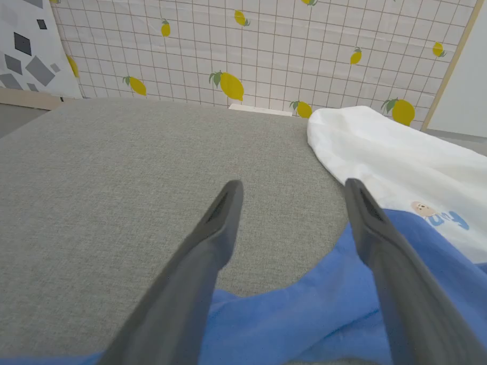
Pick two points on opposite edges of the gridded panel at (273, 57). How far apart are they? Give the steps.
Actual size: about 123.9 cm
Opposite edges: (72, 57), (457, 57)
Size in pixels = 457 - 72 = 385 px
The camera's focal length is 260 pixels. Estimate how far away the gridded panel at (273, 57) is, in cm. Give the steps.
Distance = focal length * actual size / size in pixels = 260 * 123.9 / 385 = 83.7 cm
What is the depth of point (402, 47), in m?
0.756
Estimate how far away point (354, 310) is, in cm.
14.3
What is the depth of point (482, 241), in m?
0.216
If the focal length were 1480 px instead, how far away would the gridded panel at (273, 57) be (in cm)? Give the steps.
Distance = focal length * actual size / size in pixels = 1480 * 123.9 / 385 = 476.3 cm
